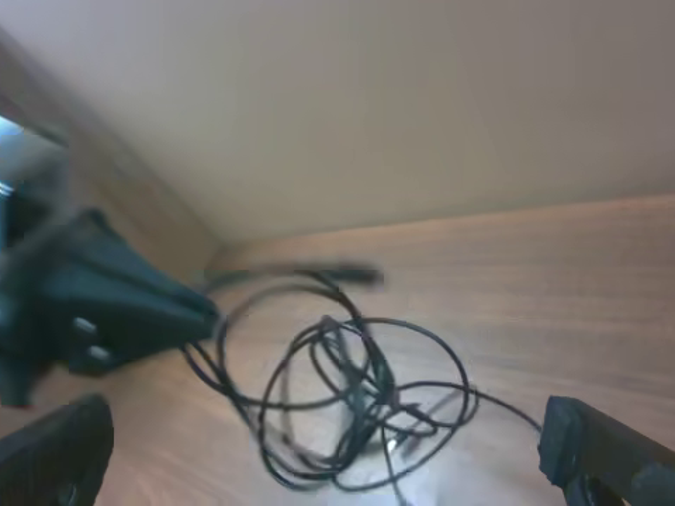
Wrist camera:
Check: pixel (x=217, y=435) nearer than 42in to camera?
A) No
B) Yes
B) Yes
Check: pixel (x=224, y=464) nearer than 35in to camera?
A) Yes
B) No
A) Yes
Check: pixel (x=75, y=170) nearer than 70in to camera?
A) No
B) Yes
B) Yes
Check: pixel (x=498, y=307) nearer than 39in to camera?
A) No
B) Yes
B) Yes
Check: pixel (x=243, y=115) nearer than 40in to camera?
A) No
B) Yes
B) Yes
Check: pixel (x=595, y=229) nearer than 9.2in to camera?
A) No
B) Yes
A) No
